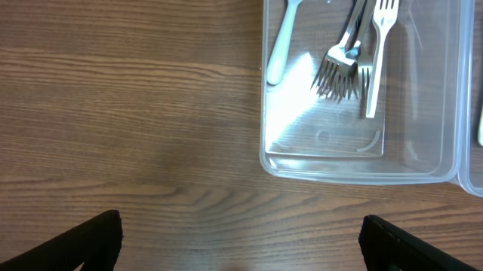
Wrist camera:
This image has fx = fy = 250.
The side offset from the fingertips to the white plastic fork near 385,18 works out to 0.180 m to the right.
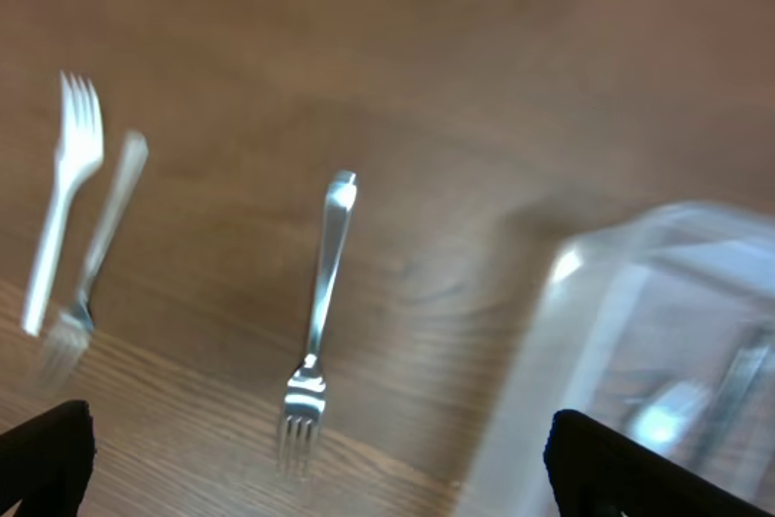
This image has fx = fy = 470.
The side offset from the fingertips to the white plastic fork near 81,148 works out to 0.163 m to the left.
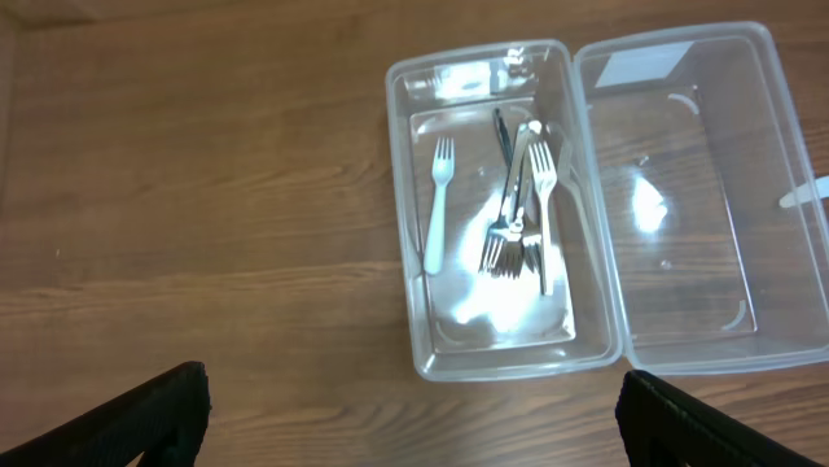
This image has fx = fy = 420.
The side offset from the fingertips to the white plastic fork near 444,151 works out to 0.034 m to the right.
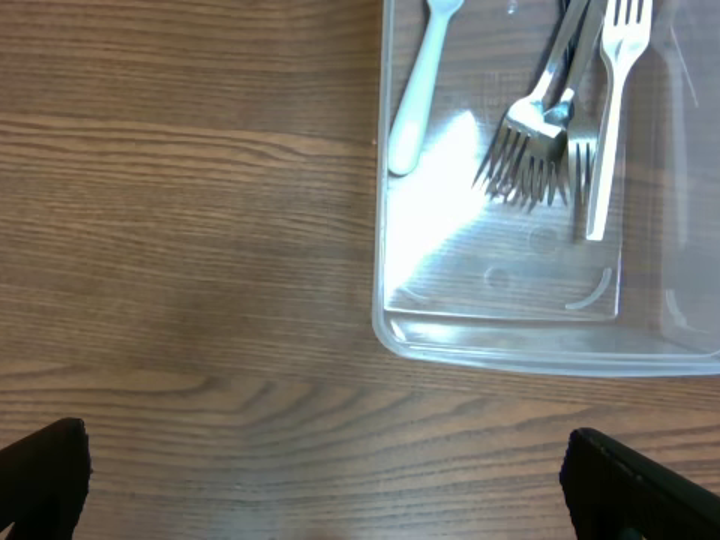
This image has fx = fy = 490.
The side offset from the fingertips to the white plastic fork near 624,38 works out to 0.190 m to the right.
